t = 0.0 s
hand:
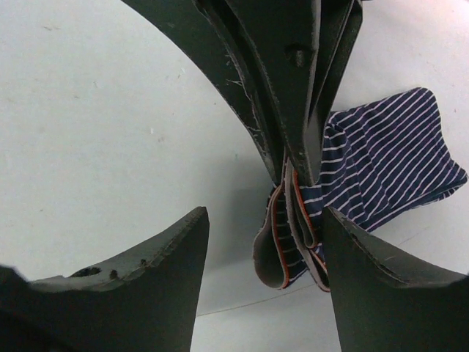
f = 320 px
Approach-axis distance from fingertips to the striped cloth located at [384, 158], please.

approx. 8.6 centimeters

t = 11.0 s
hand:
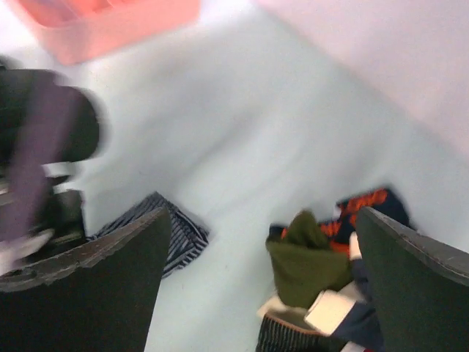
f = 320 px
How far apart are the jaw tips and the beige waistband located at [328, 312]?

approx. 26.9 centimeters

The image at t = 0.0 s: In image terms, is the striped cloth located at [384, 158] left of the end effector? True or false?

false

